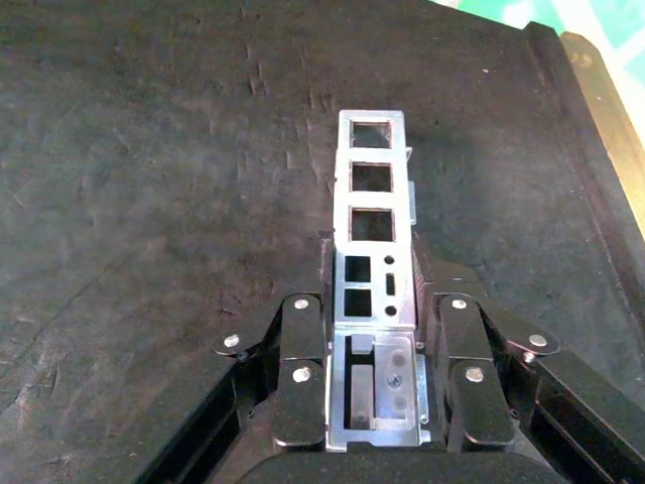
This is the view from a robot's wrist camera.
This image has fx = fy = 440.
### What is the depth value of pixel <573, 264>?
Roughly 22.9 centimetres from the viewpoint.

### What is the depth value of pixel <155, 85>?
Roughly 19.6 centimetres from the viewpoint.

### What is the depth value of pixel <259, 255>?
Roughly 18.2 centimetres from the viewpoint.

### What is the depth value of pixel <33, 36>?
Roughly 18.5 centimetres from the viewpoint.

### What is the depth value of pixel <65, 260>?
Roughly 15.8 centimetres from the viewpoint.

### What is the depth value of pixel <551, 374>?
Roughly 9.1 centimetres from the viewpoint.

